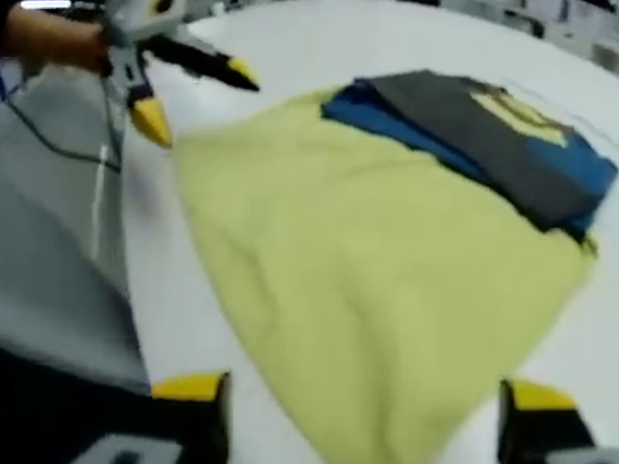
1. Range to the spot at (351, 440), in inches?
5 inches
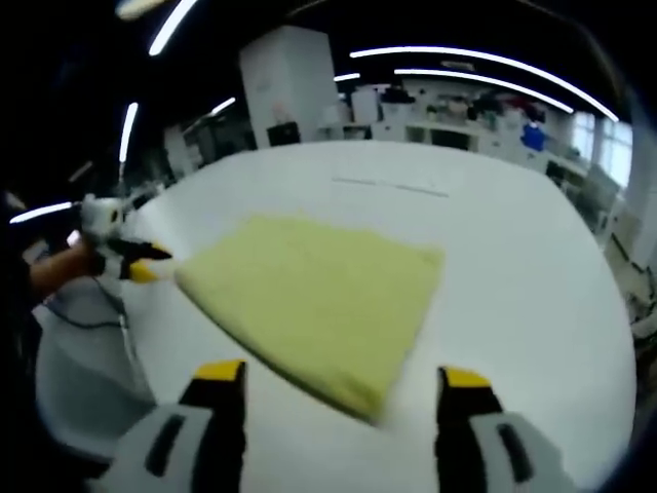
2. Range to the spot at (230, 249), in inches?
14 inches
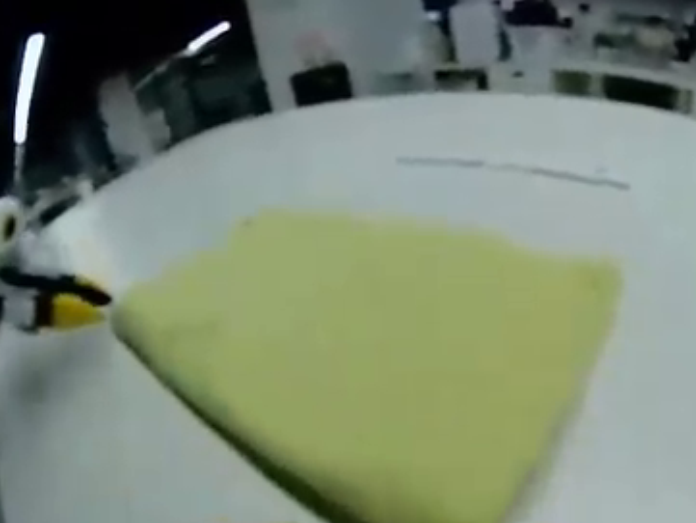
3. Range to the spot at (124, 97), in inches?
191 inches
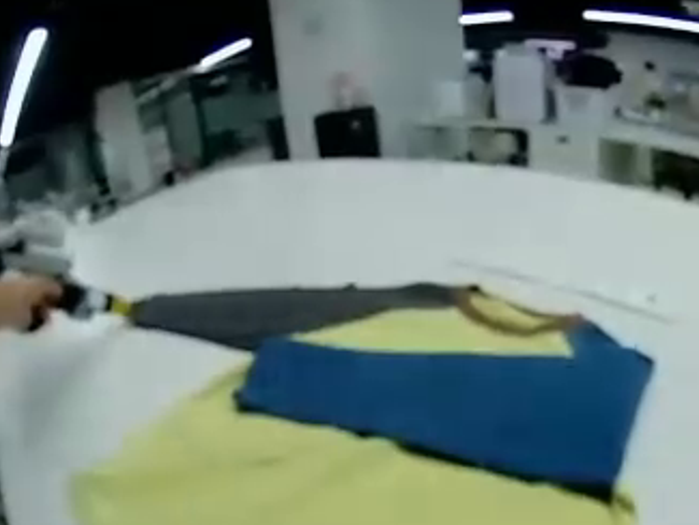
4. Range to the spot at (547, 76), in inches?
88 inches
